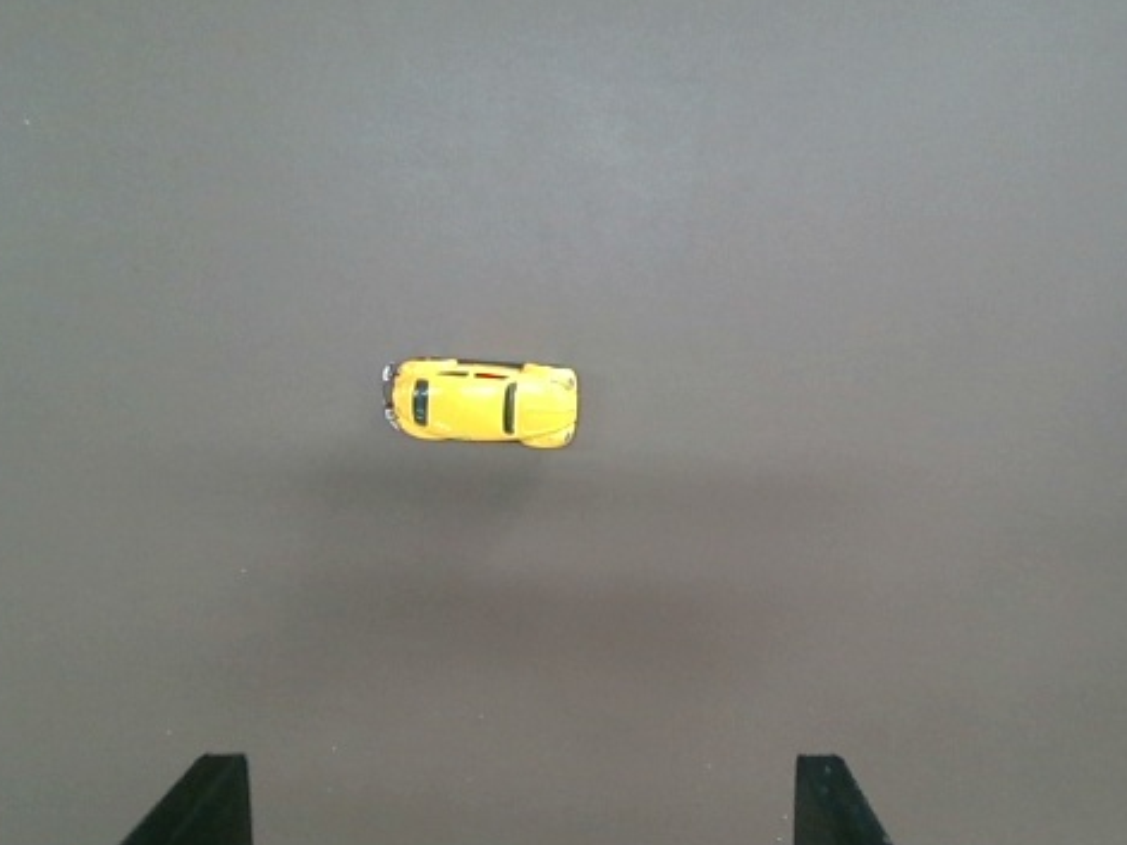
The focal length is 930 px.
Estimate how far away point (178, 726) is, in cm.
58.4
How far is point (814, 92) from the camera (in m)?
0.527
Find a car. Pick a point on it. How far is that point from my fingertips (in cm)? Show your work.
Where the fingertips would meet: at (525, 772), depth ≈ 16.4 cm
Car: at (479, 403), depth ≈ 51.8 cm
Forward = object depth − fingertip depth = 51.8 − 16.4 = 35.4 cm
Right of the fingertips ≈ -4.8 cm
Down from the fingertips ≈ -7.3 cm
Straight-line distance = √(forward² + right² + down²) = √(35.4² + (-4.8)² + (-7.3)²) = 36.5 cm
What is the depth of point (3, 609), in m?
0.571
